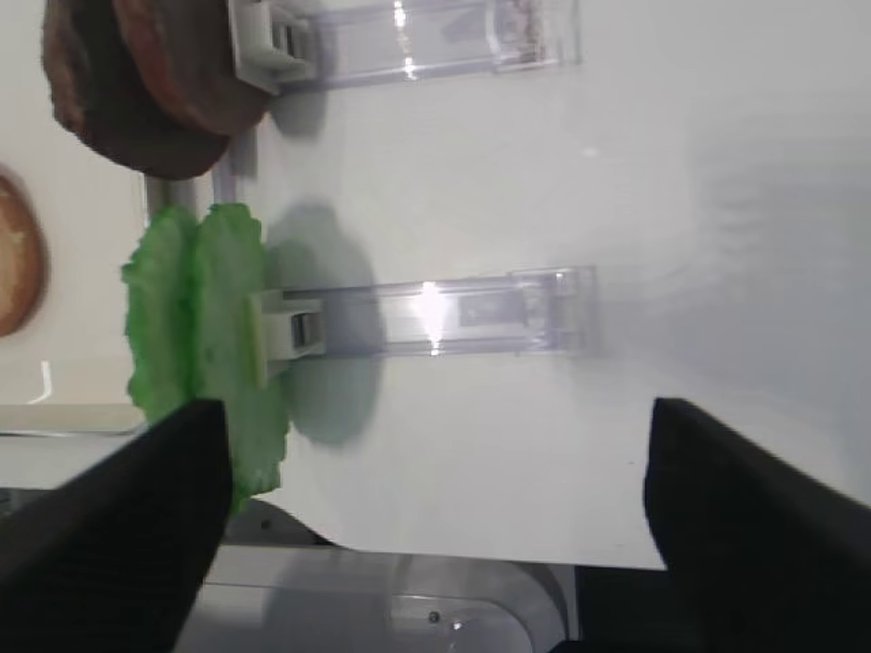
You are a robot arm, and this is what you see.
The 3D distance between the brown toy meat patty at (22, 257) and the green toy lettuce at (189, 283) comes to 16 cm.
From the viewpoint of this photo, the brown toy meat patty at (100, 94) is 24 cm away.
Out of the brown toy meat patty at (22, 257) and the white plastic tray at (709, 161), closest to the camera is the white plastic tray.
